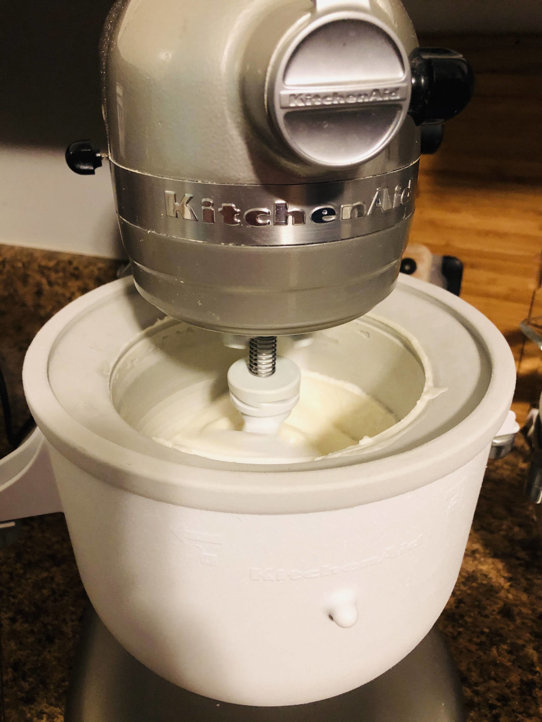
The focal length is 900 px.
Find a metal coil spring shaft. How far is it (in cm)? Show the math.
Pixel: (262, 355)
Opposite edges: (261, 376), (264, 336)
Span in pixels = √((264 − 261)² + (376 − 336)²) = 40 px
True span ≈ 2.3 cm
Depth = focal length × true span / span in pixels = 900 × 2.3 / 40 = 51.8 cm
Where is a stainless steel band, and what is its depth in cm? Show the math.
Pixel: (264, 209)
Opposite edges: (117, 209), (412, 209)
Span in pixels = 412 − 117 = 295 px
True span ≈ 12.7 cm
Depth = focal length × true span / span in pixels = 900 × 12.7 / 295 = 38.7 cm
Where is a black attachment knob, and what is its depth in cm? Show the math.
Pixel: (439, 84)
Opposite edges: (433, 123), (444, 49)
Span in pixels = √((444 − 433)² + (123 − 49)²) = 75 px
True span ≈ 3.2 cm
Depth = focal length × true span / span in pixels = 900 × 3.2 / 75 = 38.4 cm
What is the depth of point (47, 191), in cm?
71.9
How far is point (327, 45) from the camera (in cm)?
34.5
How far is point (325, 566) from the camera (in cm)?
39.9
